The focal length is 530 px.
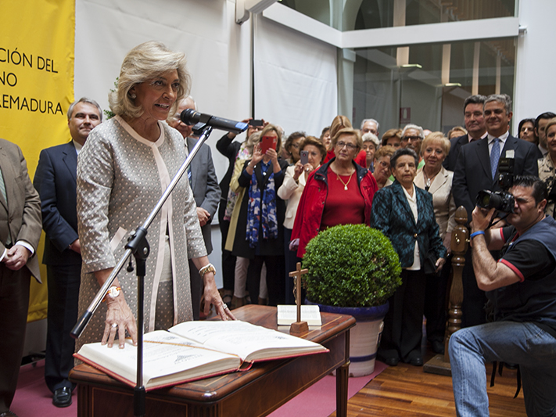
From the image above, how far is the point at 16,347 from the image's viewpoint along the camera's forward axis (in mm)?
2683

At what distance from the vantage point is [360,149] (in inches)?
174

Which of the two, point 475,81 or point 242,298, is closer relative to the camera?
point 242,298

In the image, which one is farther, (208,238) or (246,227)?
(246,227)

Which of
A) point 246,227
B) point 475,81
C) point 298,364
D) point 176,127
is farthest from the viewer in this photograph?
point 475,81

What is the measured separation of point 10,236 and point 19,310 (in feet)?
1.24

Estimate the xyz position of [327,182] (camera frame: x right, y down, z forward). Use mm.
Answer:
(358, -188, 3891)

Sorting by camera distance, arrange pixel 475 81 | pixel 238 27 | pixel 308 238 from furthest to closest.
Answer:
1. pixel 475 81
2. pixel 238 27
3. pixel 308 238

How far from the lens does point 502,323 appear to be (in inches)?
94.4

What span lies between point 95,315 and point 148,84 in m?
0.73

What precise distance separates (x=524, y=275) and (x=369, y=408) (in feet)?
3.81

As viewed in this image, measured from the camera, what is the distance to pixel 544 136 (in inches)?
168

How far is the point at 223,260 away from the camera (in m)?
5.03

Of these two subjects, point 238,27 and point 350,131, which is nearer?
point 350,131

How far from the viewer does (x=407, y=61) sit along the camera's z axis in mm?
7285

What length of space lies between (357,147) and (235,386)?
2.89 m

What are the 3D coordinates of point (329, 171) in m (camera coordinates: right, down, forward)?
(0.38, -0.27, 3.98)

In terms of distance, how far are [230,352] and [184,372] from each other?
0.53 ft

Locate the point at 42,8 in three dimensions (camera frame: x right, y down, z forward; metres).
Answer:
(-1.53, -1.30, 3.48)

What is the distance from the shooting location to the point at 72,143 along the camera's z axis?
10.3ft

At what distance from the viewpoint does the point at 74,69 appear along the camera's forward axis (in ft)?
13.1

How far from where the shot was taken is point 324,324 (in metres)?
1.94

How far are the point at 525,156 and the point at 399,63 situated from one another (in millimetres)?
3933
